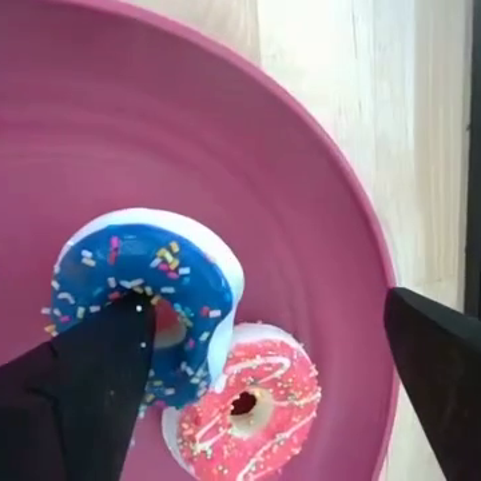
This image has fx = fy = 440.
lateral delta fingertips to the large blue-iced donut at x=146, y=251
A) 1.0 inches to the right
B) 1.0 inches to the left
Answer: B) 1.0 inches to the left
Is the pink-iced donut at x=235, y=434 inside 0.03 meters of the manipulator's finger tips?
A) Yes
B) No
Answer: B) No
